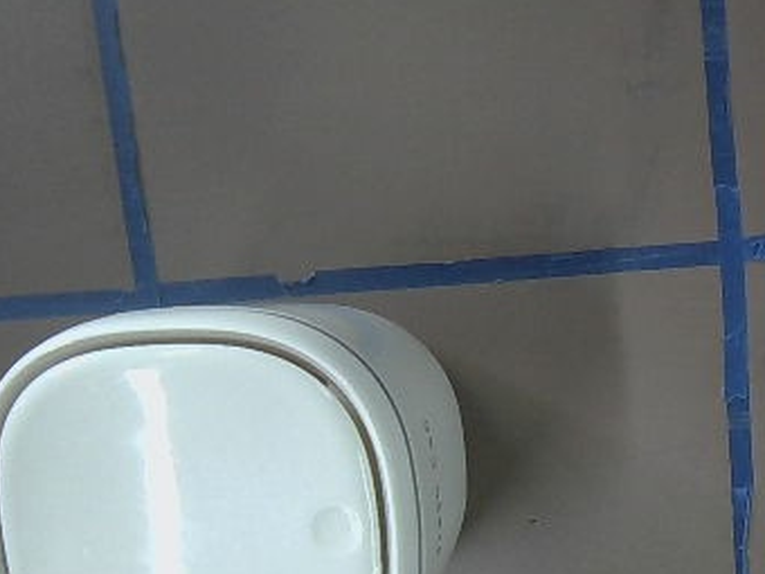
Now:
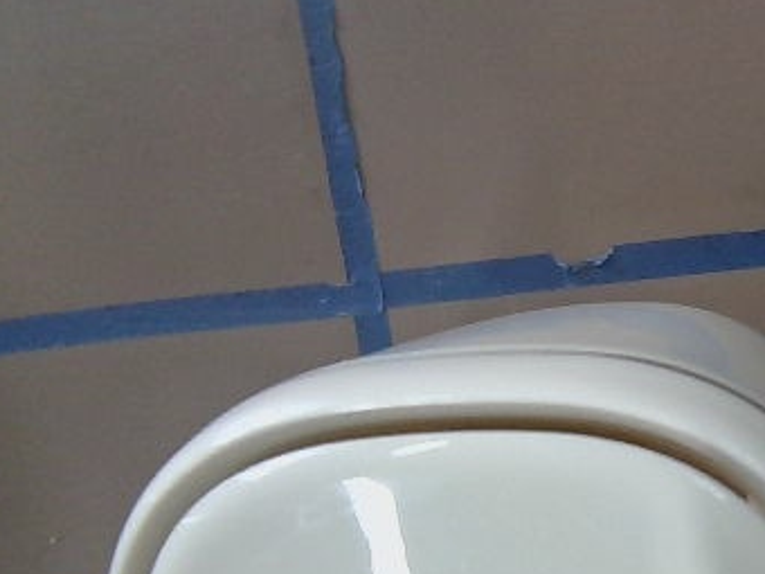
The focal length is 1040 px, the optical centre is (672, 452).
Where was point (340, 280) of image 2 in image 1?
[131, 287]
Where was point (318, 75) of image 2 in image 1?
[119, 154]
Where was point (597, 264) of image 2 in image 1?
[304, 282]
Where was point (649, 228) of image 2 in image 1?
[337, 260]
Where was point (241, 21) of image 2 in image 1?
[68, 117]
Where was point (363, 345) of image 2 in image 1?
hidden
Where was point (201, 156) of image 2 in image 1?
[36, 201]
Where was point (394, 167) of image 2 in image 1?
[170, 215]
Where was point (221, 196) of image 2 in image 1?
[49, 228]
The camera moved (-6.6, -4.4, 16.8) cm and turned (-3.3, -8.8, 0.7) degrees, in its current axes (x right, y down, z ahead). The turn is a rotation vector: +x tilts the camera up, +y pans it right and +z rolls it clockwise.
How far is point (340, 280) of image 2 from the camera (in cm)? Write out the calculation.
In image 1: (131, 287)
Lens distortion: small
Without the rotation = (131, 287) rotated by (3.3, 8.8, -0.7) degrees = (314, 243)
Disparity in y = 243 − 280 = -37 px
Pixels from centre = 243 − 452 = -209 px
Depth = (focal length × move down − pixels from centre × move ahead) ÷ disparity = (1040 × (-4.4) − (-209) × 16.8) ÷ (-37) = (-4576 − (-3511.2)) ÷ (-37) = -1064.8 ÷ (-37) = 28.8 cm
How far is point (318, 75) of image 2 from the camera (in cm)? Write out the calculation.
In image 1: (119, 154)
Lens distortion: small
Without the rotation = (119, 154) rotated by (3.3, 8.8, -0.7) degrees = (299, 116)
Disparity in y = 116 − 75 = 41 px
Pixels from centre = 116 − 452 = -336 px
Depth = (focal length × move down − pixels from centre × move ahead) ÷ disparity = (1040 × (-4.4) − (-336) × 16.8) ÷ 41 = (-4576 − (-5644.8)) ÷ 41 = 1068.8 ÷ 41 = 26.1 cm
